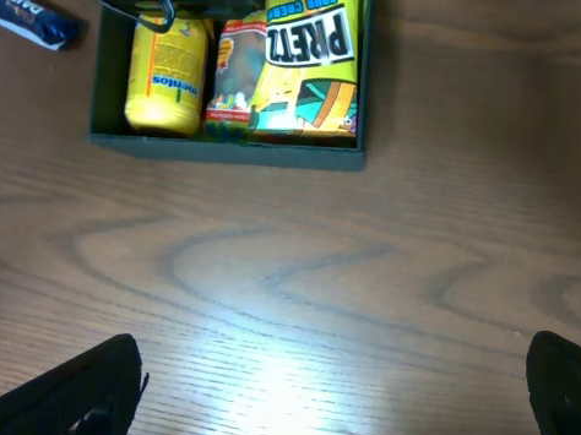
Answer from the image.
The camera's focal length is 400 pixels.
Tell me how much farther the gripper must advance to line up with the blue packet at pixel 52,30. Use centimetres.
Projected onto the approach axis, the distance from the fingertips to the blue packet at pixel 52,30 comes to 30.7cm.
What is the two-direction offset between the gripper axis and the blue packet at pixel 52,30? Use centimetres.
The planar move that aligns the end effector with the blue packet at pixel 52,30 is 24.3cm left and 7.9cm up.
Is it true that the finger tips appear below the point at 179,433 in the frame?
No.
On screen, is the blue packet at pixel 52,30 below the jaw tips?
No.
